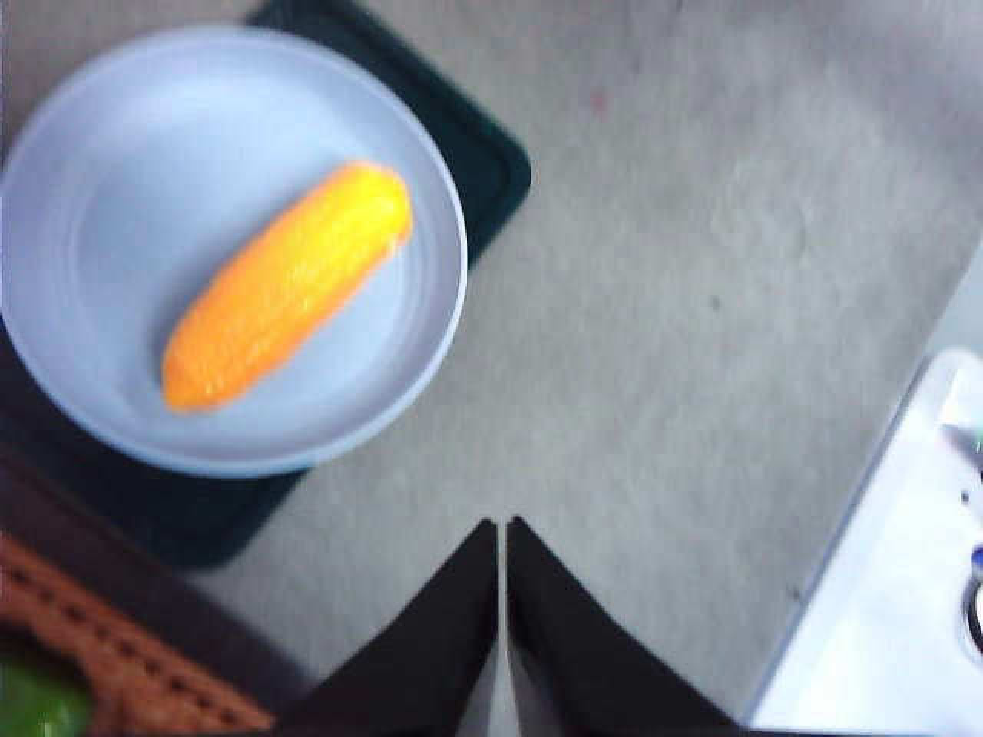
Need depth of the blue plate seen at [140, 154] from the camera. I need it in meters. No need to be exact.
0.34 meters
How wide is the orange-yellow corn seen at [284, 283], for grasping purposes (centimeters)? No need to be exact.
5 centimeters
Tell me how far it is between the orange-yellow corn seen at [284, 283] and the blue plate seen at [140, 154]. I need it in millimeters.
108 millimeters
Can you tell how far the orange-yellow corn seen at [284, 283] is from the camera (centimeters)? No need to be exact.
31 centimeters
